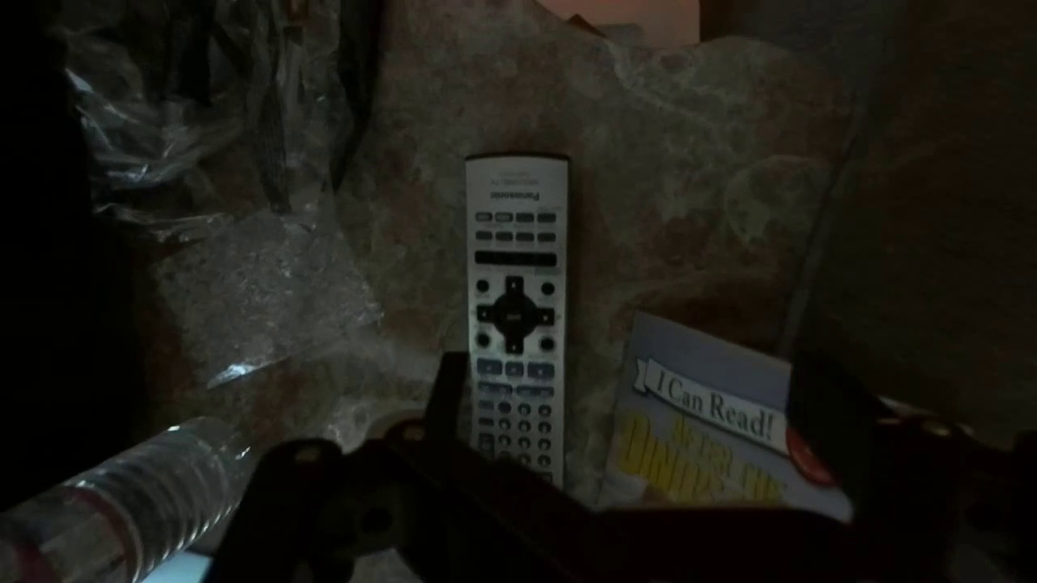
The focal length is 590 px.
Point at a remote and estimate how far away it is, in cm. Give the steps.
Position in the image: (516, 183)
Opposite edges: (469, 320), (565, 320)
Size in pixels = 565 - 469 = 96 px
Physical size ≈ 4.7 cm
Depth = focal length * physical size / size in pixels = 590 * 4.7 / 96 = 28.9 cm
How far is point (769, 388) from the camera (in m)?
0.215
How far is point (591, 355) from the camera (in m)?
0.302
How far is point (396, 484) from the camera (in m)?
0.111
